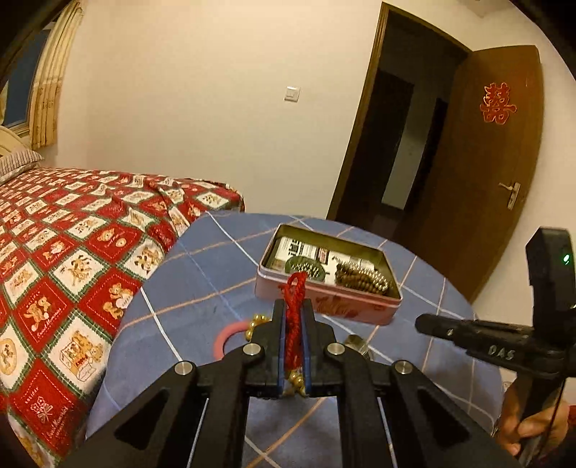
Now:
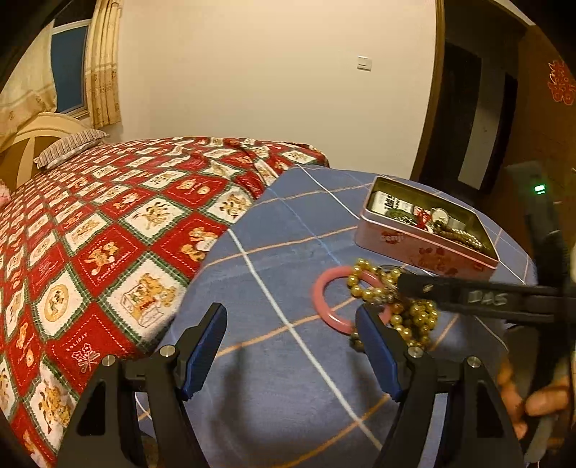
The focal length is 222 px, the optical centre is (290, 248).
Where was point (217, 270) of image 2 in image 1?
[132, 331]
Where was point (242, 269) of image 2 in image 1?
[153, 329]
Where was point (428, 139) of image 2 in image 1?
[349, 168]
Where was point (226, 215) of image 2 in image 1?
[140, 270]
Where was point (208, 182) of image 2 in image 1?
[125, 233]
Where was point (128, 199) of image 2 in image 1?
[56, 249]
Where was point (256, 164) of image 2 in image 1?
[170, 211]
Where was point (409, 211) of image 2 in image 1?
[312, 255]
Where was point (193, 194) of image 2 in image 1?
[111, 246]
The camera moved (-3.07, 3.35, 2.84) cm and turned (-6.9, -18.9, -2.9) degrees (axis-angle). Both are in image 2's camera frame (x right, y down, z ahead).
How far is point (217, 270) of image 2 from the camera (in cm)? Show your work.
In image 1: (132, 331)
Lens distortion: too large to triangulate
Depth by eye ≈ 19.5 cm
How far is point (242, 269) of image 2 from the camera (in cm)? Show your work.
In image 1: (153, 329)
Lens distortion: too large to triangulate
Depth by eye ≈ 20.1 cm
